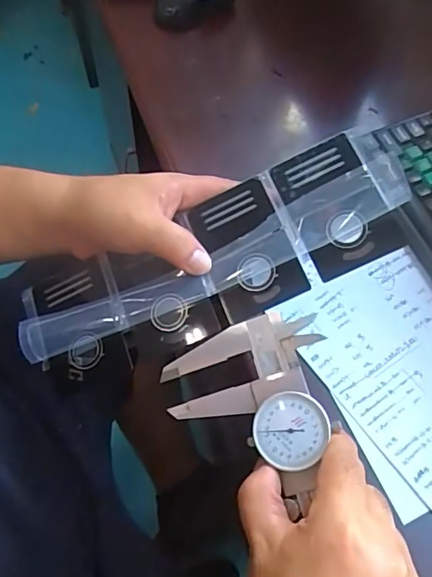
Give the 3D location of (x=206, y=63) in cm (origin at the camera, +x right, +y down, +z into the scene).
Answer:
(-1.0, -27.3, 61.7)

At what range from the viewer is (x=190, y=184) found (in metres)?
0.35

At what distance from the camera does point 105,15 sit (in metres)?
0.68

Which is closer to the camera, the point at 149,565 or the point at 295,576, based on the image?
the point at 295,576

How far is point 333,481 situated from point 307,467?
3.5cm

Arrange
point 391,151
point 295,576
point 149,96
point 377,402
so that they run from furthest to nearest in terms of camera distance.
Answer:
point 149,96 > point 391,151 > point 377,402 > point 295,576

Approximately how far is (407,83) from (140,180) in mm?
454

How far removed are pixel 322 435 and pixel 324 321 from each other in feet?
0.72

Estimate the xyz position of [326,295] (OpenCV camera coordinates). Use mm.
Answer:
(111, 9, 492)

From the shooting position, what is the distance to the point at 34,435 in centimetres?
44.0

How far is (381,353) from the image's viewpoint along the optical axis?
1.541 feet

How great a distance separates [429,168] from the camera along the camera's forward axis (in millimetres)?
541

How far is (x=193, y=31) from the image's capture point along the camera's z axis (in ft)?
2.16

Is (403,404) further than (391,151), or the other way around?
(391,151)

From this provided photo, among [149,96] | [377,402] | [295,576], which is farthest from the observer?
[149,96]

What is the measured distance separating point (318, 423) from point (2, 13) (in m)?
1.71

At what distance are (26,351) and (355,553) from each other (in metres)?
0.24

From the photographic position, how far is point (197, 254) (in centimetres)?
33.0

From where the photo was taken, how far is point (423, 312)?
49.0 cm

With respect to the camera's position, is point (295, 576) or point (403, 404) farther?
point (403, 404)

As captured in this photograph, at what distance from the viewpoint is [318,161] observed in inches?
13.31

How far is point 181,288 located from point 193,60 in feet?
1.29

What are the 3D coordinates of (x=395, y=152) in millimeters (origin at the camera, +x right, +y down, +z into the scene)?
(200, -150, 552)
